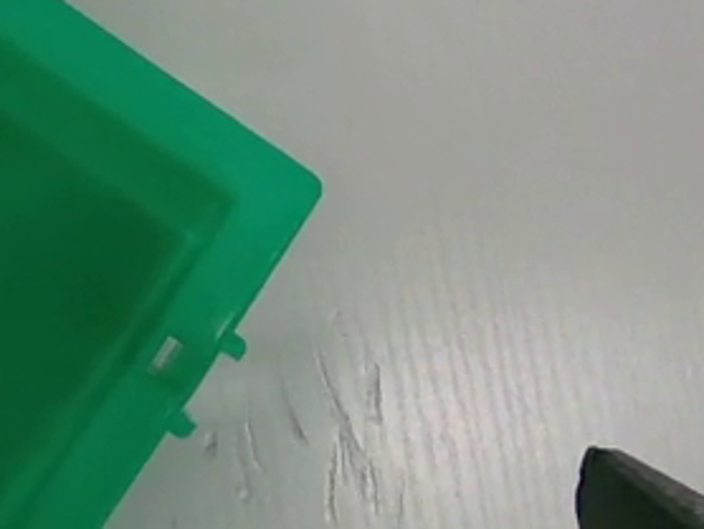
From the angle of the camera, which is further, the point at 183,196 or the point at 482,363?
the point at 482,363

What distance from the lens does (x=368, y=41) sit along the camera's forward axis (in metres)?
0.235

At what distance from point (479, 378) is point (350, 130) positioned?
0.066 m

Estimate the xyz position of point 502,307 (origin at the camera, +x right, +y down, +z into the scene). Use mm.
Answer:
(36, 11, 240)

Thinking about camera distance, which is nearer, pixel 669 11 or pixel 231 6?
pixel 231 6

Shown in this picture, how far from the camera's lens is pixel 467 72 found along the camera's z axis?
0.790 feet

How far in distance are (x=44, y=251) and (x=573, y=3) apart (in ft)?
0.452

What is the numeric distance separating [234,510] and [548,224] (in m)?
0.101

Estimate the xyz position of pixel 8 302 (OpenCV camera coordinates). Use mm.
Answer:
(-75, 8, 213)

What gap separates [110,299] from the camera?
0.218m

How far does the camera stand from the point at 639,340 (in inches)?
9.78

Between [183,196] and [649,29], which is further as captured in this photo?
[649,29]

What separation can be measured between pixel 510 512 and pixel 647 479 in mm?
116

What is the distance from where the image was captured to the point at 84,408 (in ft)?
0.701

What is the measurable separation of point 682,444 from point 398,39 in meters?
0.121

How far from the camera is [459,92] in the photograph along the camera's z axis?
0.787 ft

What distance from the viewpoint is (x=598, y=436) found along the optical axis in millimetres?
245

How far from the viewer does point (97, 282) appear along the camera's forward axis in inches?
8.55

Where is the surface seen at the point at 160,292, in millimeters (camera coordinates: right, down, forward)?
(-43, 6, 219)

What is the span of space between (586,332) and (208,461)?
0.096m

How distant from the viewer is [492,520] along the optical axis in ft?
0.780
